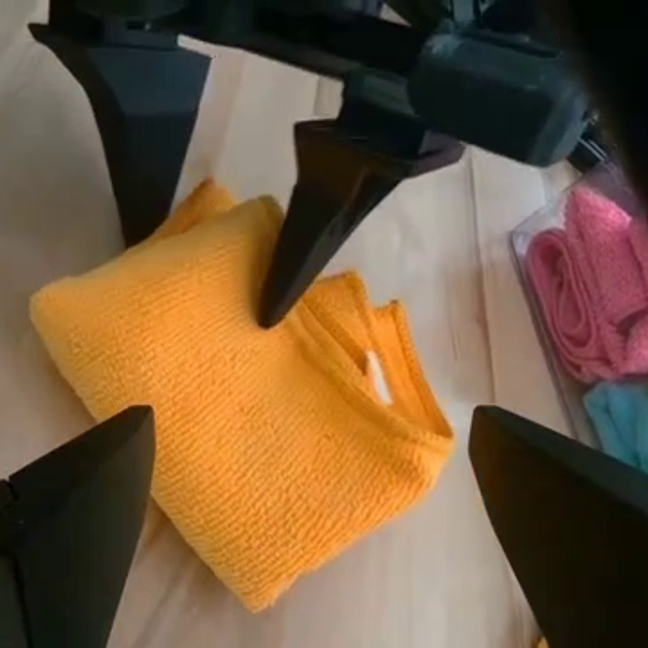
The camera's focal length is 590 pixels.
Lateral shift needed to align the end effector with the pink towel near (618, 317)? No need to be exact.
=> Right by 19 centimetres
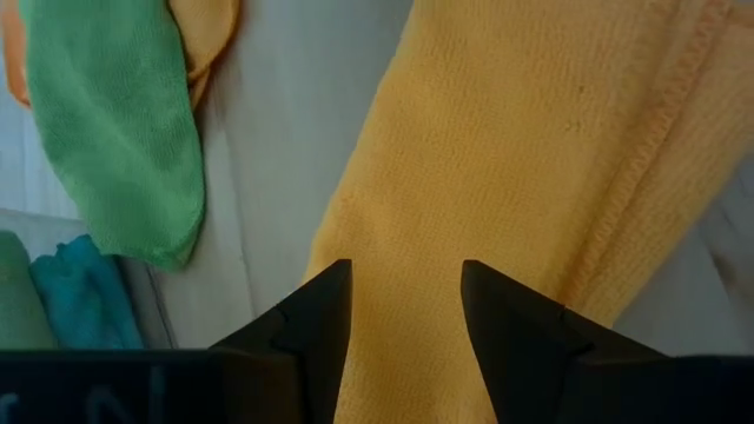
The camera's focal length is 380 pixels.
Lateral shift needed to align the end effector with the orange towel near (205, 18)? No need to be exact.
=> Left by 11 centimetres
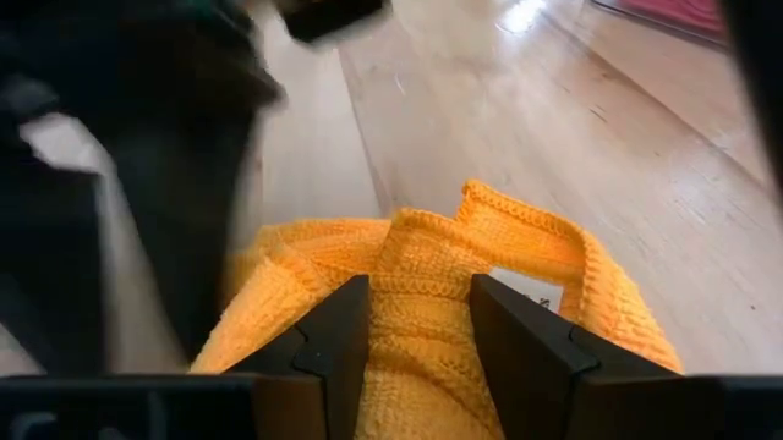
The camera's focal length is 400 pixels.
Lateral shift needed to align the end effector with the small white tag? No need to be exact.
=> Right by 3 centimetres
